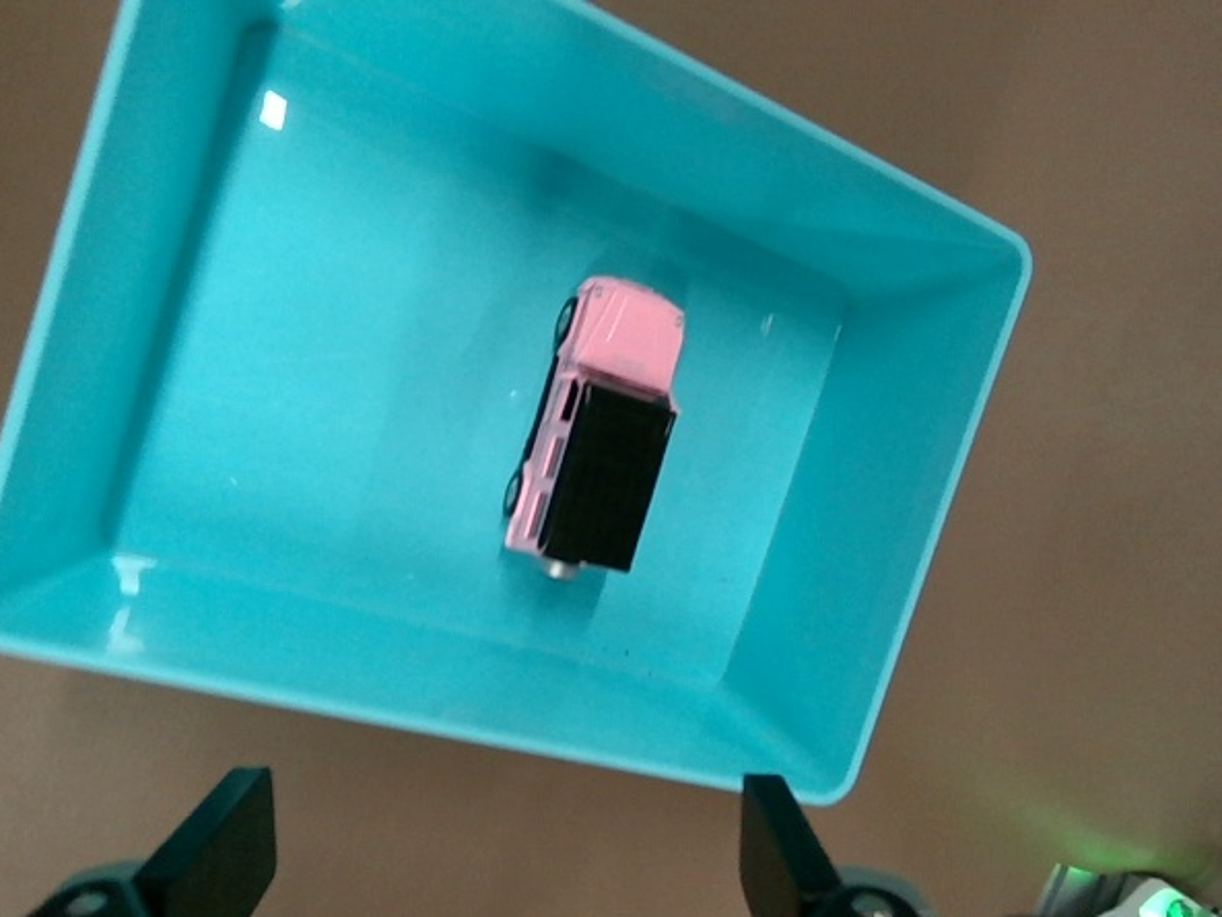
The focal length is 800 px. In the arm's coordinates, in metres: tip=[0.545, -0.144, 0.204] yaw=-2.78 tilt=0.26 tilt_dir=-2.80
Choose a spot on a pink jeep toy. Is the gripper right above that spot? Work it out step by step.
Pink jeep toy: at (578, 493)
Spot straight below the gripper: (419, 575)
Gap right in the picture: about 0.062 m
Gap up in the picture: about 0.041 m
Picture right, in the arm's axes = (cos(yaw), sin(yaw)) = (cos(-2.78), sin(-2.78)) = (-0.935, -0.354)
Picture up, in the arm's axes = (-sin(yaw), cos(yaw)) = (0.354, -0.935)
Move = gap right * picture right + gap up * picture up = 0.062 * (-0.935, -0.354) + 0.041 * (0.354, -0.935) = (-0.043, -0.060) m
New position = tip + move = (0.545, -0.144) + (-0.043, -0.060) = (0.502, -0.204) m
Length of the move = sqrt((-0.043)^2 + (-0.060)^2) = 0.074 m
Lined up (within 0.02 m)? 0.074 >= 0.02, so no
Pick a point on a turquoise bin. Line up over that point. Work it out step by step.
Turquoise bin: at (341, 211)
Spot straight below the gripper: (419, 575)
Gap right in the picture: about -0.028 m
Gap up in the picture: about 0.159 m
Picture right, in the arm's axes = (cos(yaw), sin(yaw)) = (cos(-2.78), sin(-2.78)) = (-0.935, -0.354)
Picture up, in the arm's axes = (-sin(yaw), cos(yaw)) = (0.354, -0.935)
Move = gap right * picture right + gap up * picture up = -0.028 * (-0.935, -0.354) + 0.159 * (0.354, -0.935) = (0.082, -0.139) m
New position = tip + move = (0.545, -0.144) + (0.082, -0.139) = (0.627, -0.283) m
Length of the move = sqrt(0.082^2 + (-0.139)^2) = 0.161 m
Lined up before moving (within 0.02 m)? 0.161 >= 0.02, so no
